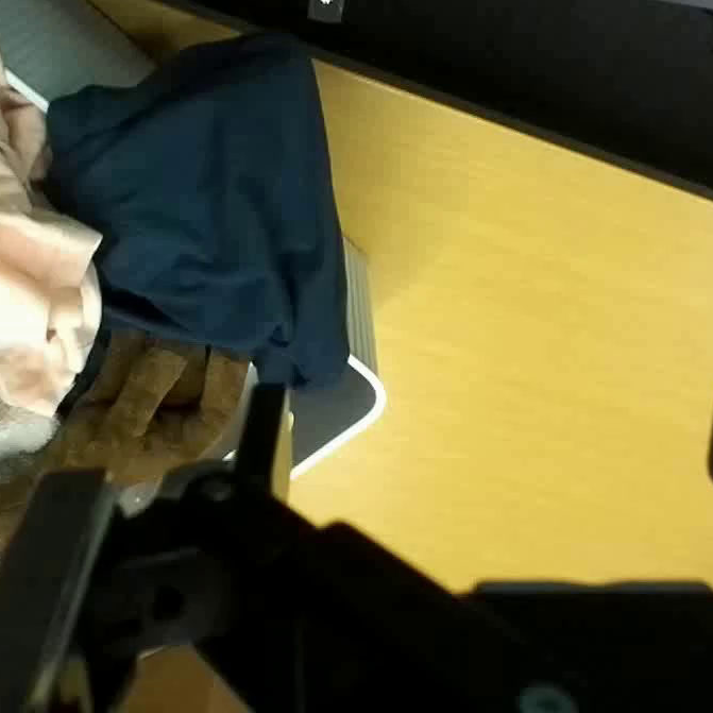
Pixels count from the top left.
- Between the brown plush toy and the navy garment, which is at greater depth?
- The brown plush toy
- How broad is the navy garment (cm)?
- 11.6 centimetres
